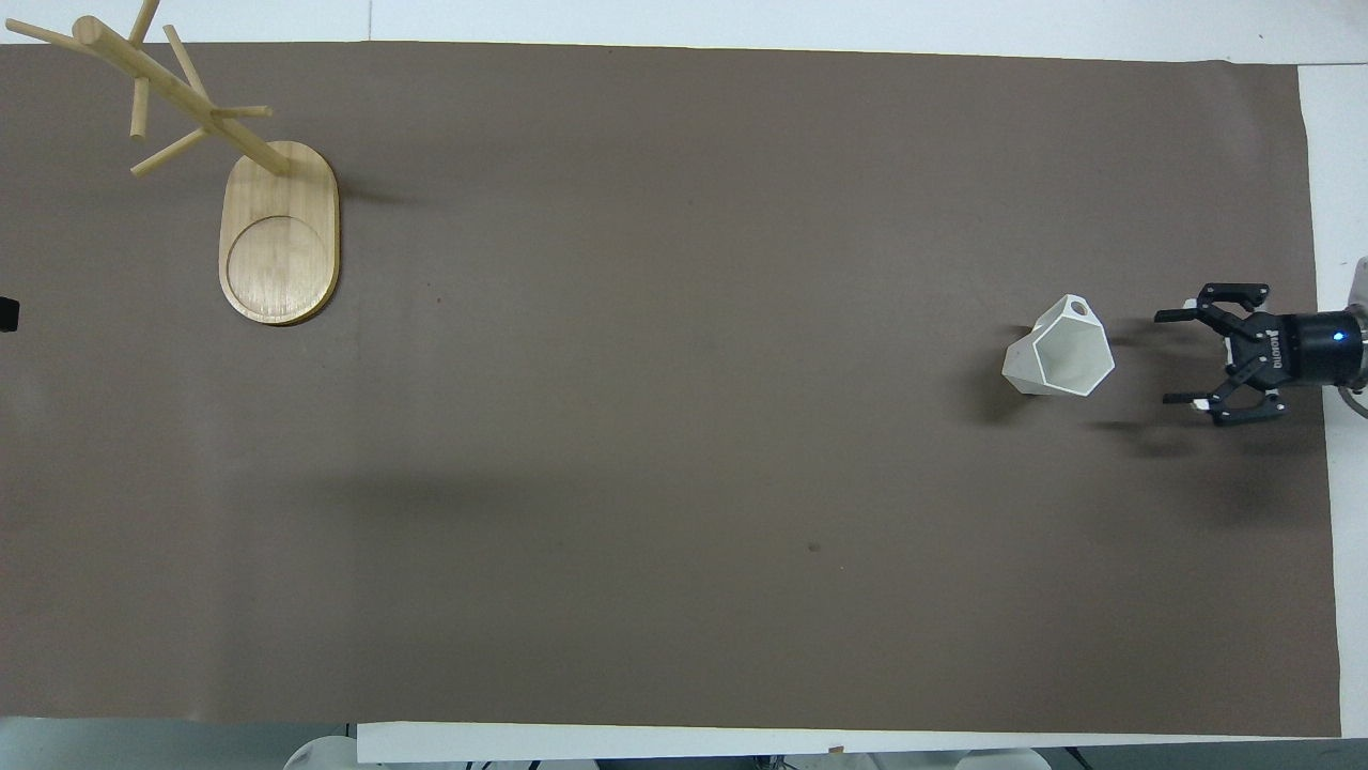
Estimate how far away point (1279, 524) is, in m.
0.843
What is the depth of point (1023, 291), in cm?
86.2
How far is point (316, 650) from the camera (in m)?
0.815
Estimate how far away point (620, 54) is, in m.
0.887
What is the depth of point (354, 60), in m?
0.882
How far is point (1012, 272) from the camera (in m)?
0.868
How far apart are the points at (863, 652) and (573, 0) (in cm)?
84.9
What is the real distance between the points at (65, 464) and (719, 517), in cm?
76.0
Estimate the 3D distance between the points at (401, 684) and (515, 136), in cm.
65.1
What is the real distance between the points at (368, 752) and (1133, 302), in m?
1.025
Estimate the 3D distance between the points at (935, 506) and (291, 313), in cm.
78.0
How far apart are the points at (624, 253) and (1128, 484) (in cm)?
64.7
